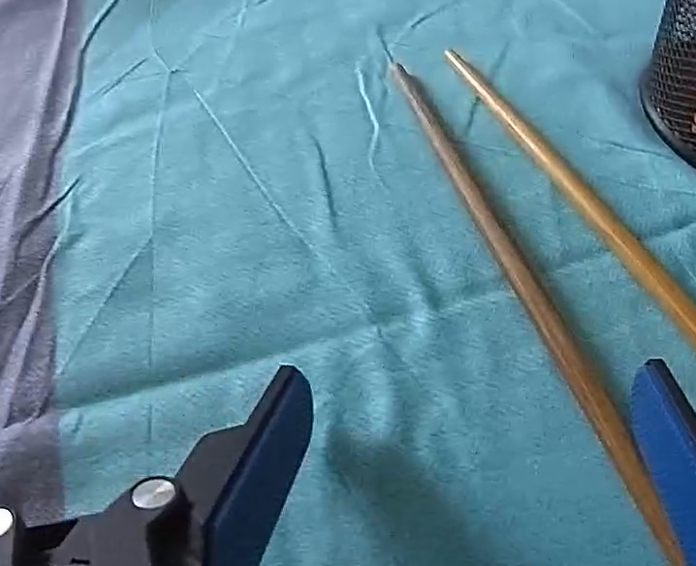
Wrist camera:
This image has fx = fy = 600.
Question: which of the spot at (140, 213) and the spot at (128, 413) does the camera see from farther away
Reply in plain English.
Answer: The spot at (140, 213), I'd say.

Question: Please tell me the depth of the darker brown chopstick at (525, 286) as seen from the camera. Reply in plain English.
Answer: It's 14.2 centimetres away.

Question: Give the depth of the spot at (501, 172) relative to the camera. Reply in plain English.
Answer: Its depth is about 16.7 centimetres.

